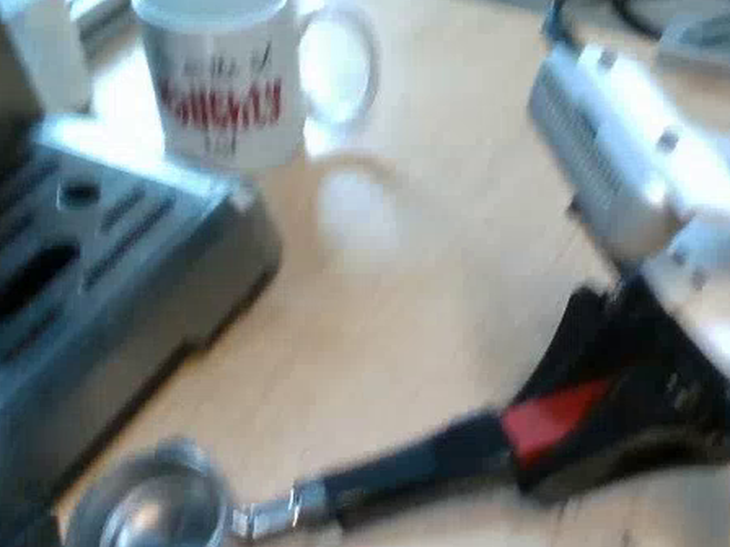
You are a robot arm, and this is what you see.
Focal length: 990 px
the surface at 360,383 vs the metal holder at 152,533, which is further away The surface at 360,383
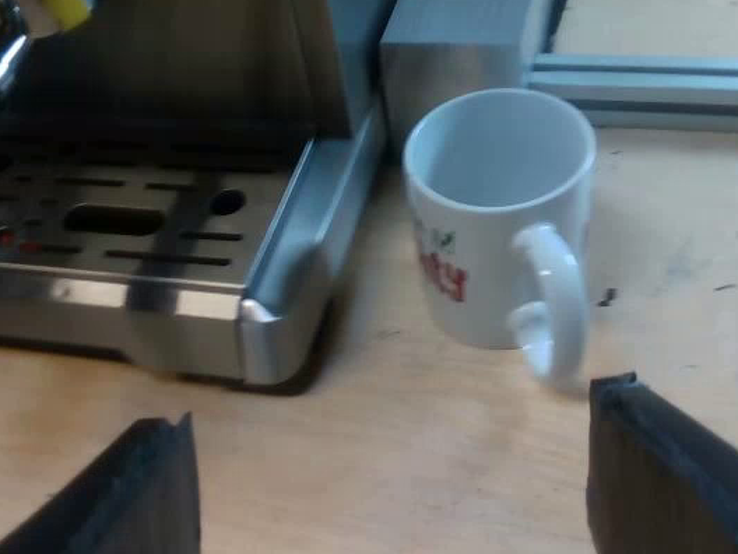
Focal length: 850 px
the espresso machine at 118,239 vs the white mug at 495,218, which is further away The espresso machine
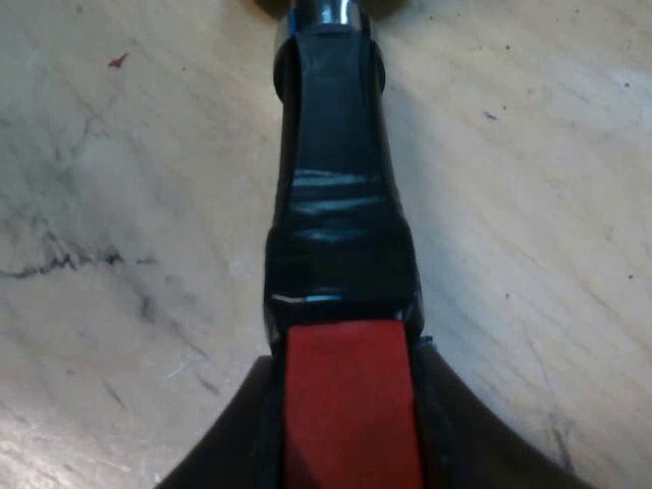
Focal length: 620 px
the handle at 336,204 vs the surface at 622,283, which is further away The surface at 622,283
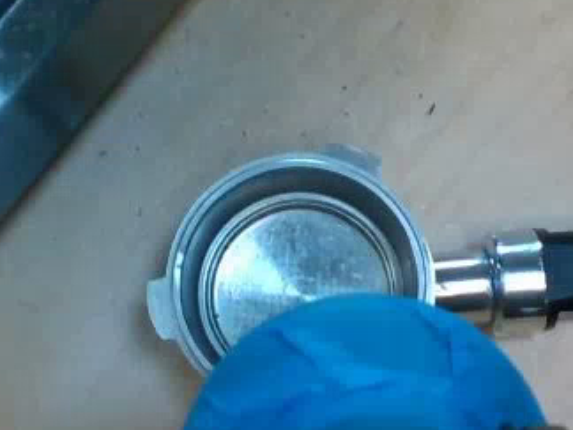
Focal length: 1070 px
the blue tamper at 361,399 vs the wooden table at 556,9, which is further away The wooden table
